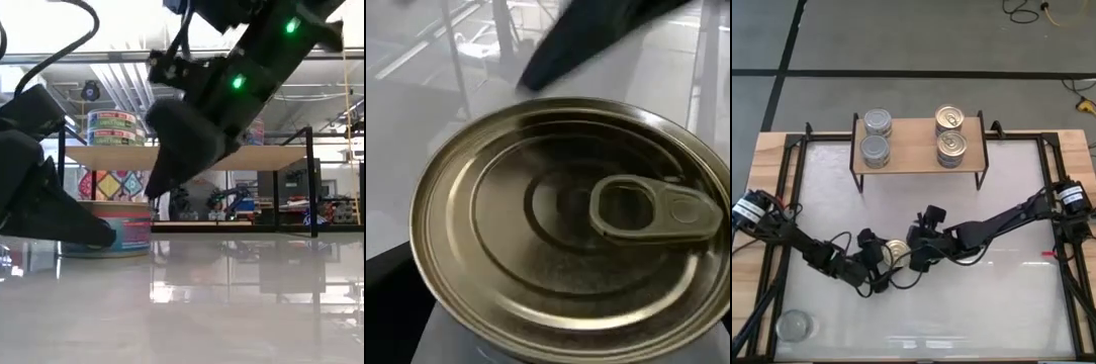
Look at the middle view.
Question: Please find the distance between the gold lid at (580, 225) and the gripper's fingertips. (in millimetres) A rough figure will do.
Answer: 25 mm.

